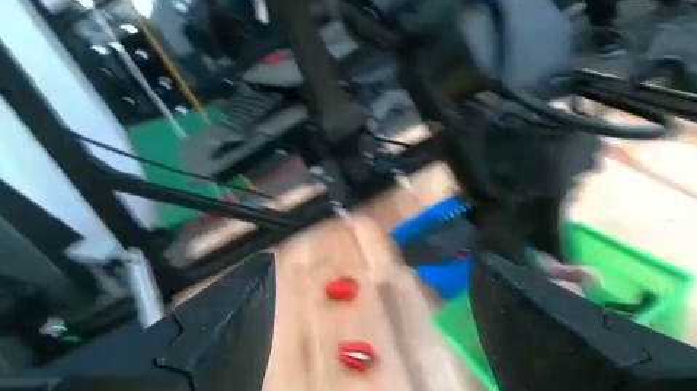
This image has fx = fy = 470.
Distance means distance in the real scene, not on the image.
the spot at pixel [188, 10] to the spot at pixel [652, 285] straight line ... 353.0 cm
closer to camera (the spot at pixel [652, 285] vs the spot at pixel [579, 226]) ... the spot at pixel [652, 285]
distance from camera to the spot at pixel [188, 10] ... 329.6 cm
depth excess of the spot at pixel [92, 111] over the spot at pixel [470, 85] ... 286.7 cm
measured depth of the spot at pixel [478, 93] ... 28.5 cm
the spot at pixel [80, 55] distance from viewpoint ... 321.5 cm
